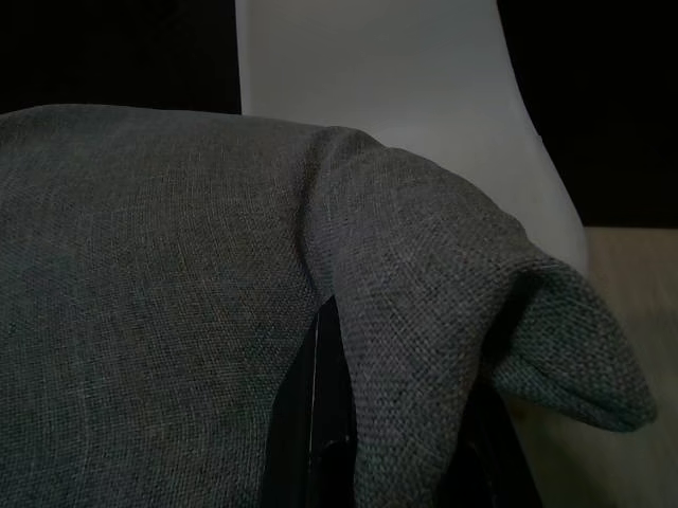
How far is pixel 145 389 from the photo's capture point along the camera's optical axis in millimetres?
89

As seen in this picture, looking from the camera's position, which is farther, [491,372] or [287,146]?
[287,146]

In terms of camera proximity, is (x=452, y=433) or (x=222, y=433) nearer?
(x=452, y=433)

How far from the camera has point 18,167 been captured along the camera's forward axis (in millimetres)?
142

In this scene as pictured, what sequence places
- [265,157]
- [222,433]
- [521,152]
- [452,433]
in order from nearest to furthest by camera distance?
[452,433], [222,433], [265,157], [521,152]

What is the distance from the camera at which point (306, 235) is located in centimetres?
11.7

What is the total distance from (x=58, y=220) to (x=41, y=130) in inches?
2.39

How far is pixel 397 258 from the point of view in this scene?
0.074 m

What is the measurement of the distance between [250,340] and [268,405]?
0.016 metres

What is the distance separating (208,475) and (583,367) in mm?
69

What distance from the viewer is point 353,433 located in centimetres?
6.5

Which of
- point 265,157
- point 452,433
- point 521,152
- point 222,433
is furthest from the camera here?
point 521,152

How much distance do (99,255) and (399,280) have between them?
83 millimetres

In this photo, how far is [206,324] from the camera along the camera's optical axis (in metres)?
0.098

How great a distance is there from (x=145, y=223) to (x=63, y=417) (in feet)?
0.169

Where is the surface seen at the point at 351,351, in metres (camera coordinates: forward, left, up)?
(0.073, -0.002, -0.017)

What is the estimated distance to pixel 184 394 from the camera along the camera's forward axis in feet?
0.291

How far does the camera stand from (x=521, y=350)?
0.233 feet

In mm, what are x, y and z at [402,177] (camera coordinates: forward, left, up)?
(100, -15, 17)

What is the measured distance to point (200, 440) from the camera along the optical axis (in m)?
0.084

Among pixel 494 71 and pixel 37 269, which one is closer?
pixel 37 269

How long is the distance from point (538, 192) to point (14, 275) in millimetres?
541

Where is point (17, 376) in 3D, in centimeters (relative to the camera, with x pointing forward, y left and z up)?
(9.3, 7.0, -2.8)
